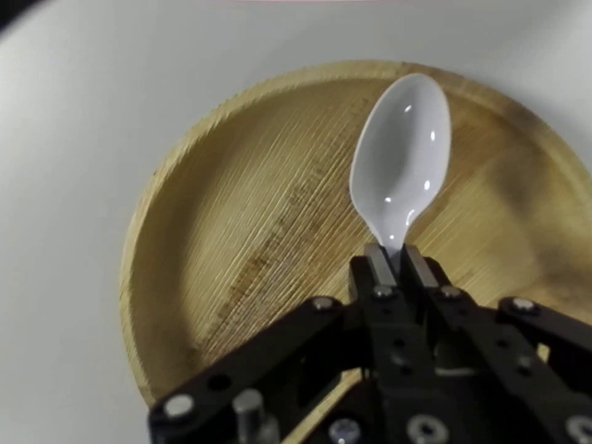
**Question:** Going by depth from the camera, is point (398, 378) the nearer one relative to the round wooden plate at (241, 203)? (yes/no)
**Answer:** yes

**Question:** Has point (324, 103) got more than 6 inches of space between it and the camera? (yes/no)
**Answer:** yes

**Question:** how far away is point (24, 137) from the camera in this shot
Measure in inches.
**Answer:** ~9.3 inches

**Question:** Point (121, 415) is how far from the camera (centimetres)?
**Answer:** ~27.5 centimetres

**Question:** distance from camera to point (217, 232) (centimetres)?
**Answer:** ~23.7 centimetres

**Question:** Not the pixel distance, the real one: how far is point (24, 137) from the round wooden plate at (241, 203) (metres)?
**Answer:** ~0.125 metres

